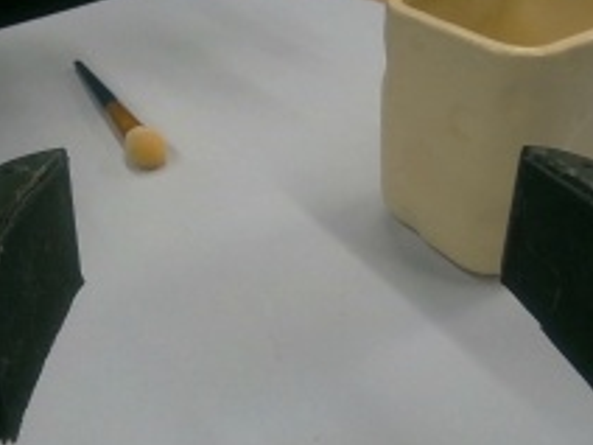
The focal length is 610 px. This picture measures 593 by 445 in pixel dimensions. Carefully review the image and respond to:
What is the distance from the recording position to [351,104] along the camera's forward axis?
0.406m

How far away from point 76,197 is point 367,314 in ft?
0.616

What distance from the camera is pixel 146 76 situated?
1.527 ft

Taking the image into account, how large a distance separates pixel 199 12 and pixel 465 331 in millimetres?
425

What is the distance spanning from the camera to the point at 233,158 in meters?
0.368

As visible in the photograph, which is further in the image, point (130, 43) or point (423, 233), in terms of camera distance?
point (130, 43)

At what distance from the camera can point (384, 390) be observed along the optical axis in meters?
0.237

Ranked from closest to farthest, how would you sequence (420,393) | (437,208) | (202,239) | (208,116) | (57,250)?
(57,250), (420,393), (437,208), (202,239), (208,116)

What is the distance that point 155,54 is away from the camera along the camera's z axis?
0.496m

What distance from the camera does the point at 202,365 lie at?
0.823 ft

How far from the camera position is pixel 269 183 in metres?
0.345

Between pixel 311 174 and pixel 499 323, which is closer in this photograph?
pixel 499 323

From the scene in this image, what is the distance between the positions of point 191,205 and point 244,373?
0.119m

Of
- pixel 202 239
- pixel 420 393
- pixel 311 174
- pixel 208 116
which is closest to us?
pixel 420 393

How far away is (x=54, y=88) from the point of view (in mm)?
463

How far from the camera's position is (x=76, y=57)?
505 mm

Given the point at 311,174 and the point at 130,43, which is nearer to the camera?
the point at 311,174

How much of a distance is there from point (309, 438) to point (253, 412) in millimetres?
23

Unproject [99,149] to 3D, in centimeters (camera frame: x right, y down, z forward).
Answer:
(-12.9, -4.8, 38.8)

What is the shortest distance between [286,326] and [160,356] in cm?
5.5

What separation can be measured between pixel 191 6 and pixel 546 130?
440 millimetres

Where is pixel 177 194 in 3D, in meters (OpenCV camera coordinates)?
(-0.068, -0.016, 0.344)

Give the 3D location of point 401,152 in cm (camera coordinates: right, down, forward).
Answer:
(4.6, -3.1, 27.6)
